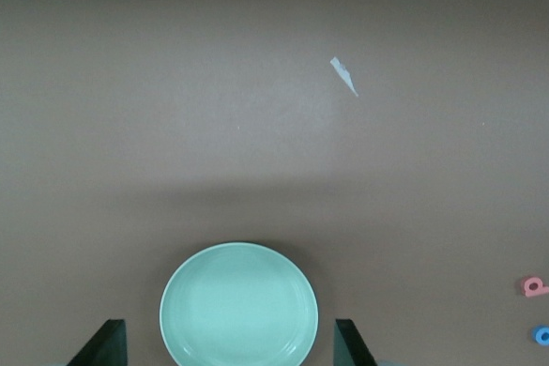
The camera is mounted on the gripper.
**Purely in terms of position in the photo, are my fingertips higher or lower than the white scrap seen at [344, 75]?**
lower

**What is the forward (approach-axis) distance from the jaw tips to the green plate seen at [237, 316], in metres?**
0.298 metres

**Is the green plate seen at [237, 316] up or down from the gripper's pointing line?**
down

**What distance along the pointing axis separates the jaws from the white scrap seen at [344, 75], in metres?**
0.291 metres

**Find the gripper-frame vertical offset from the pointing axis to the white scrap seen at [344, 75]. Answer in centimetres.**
17.7 centimetres up

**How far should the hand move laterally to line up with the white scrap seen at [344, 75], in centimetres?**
12.0 centimetres to the right

